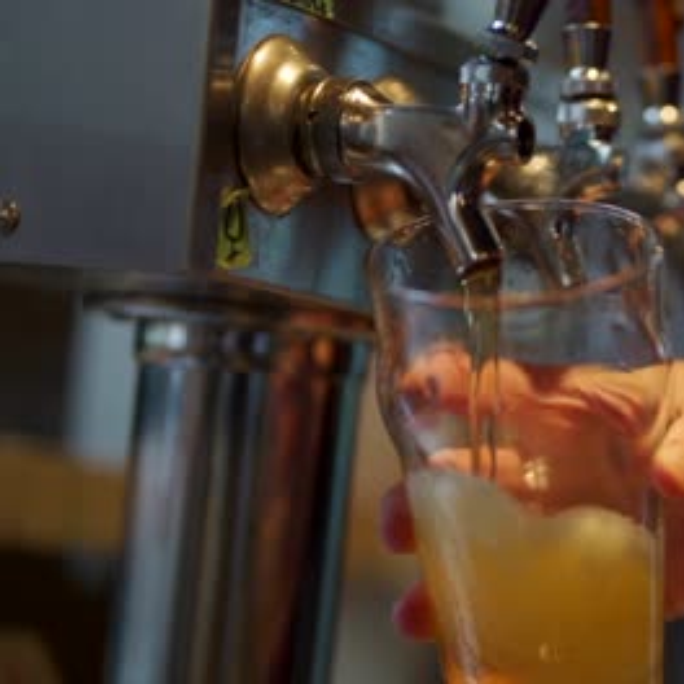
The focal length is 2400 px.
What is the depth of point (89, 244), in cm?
73.5
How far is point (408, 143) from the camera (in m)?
0.736
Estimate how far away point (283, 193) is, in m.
0.756
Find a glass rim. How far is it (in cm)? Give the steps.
Location: (550, 294)
Endpoints: (402, 296), (659, 237)
Size in the image = √((659 - 402)² + (296 - 237)²) = 264 px
Real size ≈ 7.9 cm
Distance from the camera = focal length × real size / size in the image = 2400 × 7.9 / 264 = 71.8 cm
